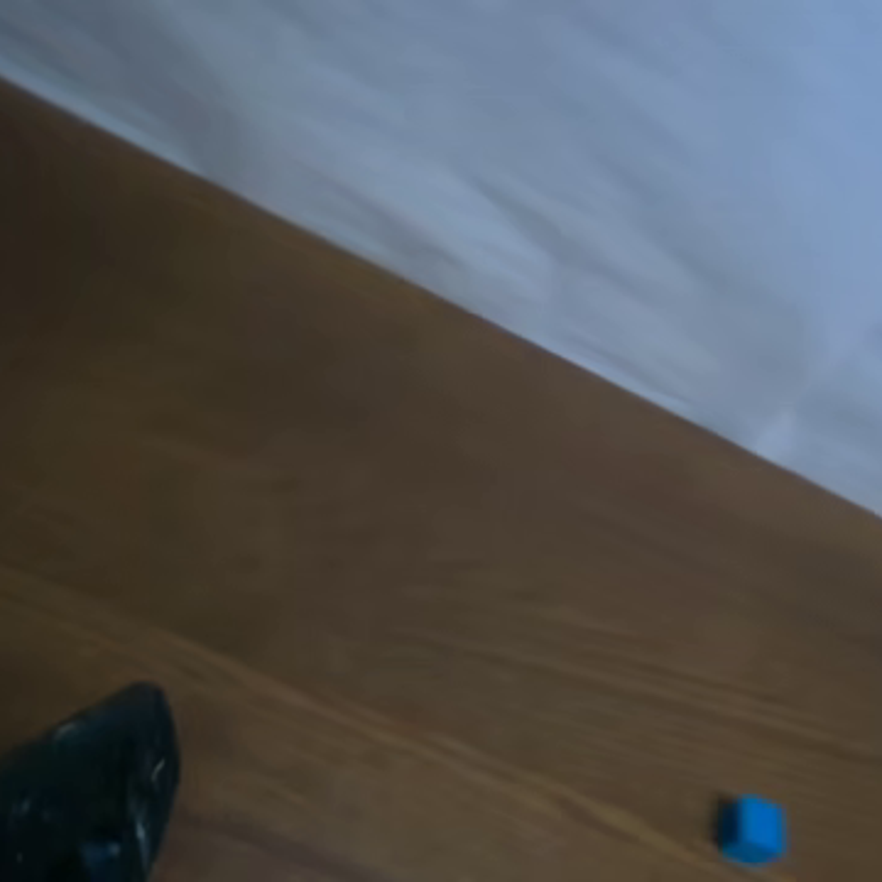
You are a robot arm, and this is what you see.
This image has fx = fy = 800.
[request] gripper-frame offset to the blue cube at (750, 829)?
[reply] Right by 10.1 cm, down by 31.8 cm, forward by 23.5 cm.
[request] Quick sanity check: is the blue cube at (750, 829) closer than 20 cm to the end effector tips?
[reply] Nope.
